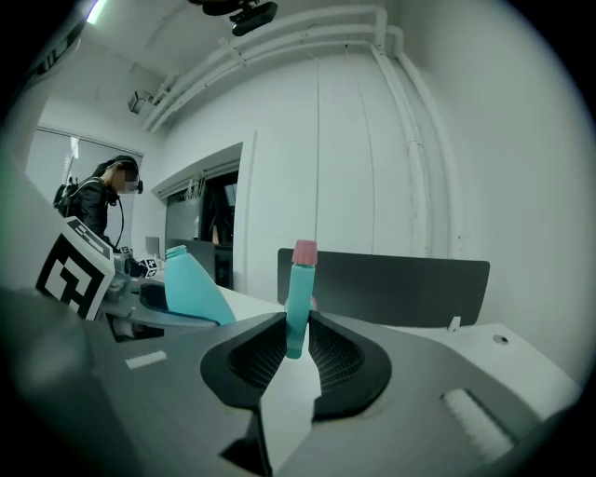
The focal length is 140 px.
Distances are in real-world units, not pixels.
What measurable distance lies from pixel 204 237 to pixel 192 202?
47.1 centimetres

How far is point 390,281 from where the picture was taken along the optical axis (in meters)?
0.388

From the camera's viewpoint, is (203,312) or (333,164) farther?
(333,164)

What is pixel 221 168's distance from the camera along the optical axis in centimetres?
116.2

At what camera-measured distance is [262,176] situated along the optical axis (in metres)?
0.840

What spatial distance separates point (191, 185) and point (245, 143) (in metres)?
0.954

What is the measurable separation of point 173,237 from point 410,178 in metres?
2.794

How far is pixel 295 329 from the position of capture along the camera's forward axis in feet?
0.327

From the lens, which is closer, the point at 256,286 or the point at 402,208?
the point at 402,208

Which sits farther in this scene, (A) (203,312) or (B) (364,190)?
(B) (364,190)

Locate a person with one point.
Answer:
(98, 200)

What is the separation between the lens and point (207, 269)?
729 millimetres

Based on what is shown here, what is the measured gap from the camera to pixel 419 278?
1.148 ft

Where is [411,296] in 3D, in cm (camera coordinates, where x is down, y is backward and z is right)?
(18.0, -36.1, 36.1)

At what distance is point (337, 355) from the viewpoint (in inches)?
2.72

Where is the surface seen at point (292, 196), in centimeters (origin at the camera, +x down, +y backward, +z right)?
(-25.4, -77.4, -3.3)

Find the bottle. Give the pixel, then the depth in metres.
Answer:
(190, 284), 0.128 metres

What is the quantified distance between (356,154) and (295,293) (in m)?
0.813

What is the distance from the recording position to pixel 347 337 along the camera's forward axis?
64mm
